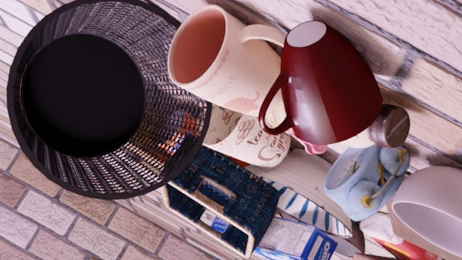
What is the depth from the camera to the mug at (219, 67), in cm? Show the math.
Edges: (172, 39), (276, 78)
Physical span parallel to the image plane ≈ 10.8 cm
Span in the image = √((276 - 172)² + (78 - 39)²) = 111 px
Focal length ≈ 880 px
Distance from the camera = focal length · physical span / span in the image = 880 · 10.8 / 111 = 85.6 cm
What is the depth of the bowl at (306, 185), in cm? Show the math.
Edges: (248, 166), (349, 236)
Physical span parallel to the image plane ≈ 16.6 cm
Span in the image = √((349 - 248)² + (236 - 166)²) = 123 px
Distance from the camera = focal length · physical span / span in the image = 880 · 16.6 / 123 = 118.8 cm
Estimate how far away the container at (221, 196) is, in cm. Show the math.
Edges: (180, 172), (267, 230)
Physical span parallel to the image plane ≈ 14.0 cm
Span in the image = √((267 - 180)² + (230 - 172)²) = 105 px
Distance from the camera = focal length · physical span / span in the image = 880 · 14.0 / 105 = 117.3 cm
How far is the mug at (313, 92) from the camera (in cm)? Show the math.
Edges: (341, 34), (302, 143)
Physical span parallel to the image plane ≈ 10.0 cm
Span in the image = √((341 - 302)² + (143 - 34)²) = 116 px
Distance from the camera = focal length · physical span / span in the image = 880 · 10.0 / 116 = 75.9 cm
